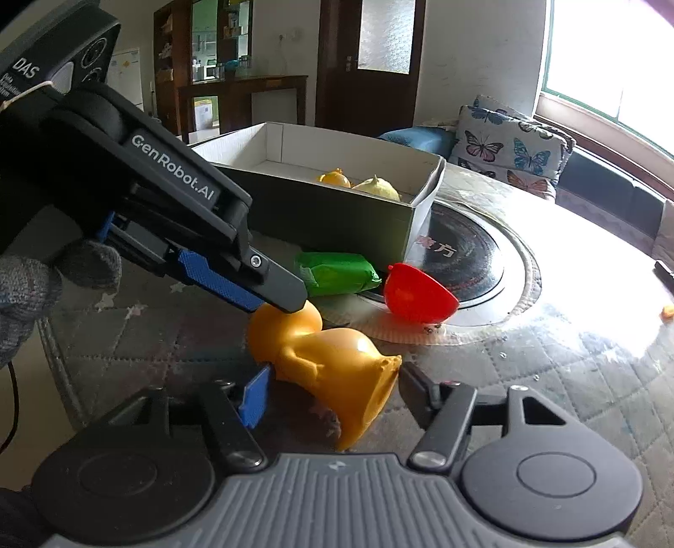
### Moving your eyes downward from the top of the picture, which do you hit first: the green packet at (x=337, y=274) or the orange rubber duck?
the green packet

### Suppose a sound pulse were emitted from the camera. Which would it hit sooner, the green packet at (x=337, y=274) or the orange rubber duck?
the orange rubber duck

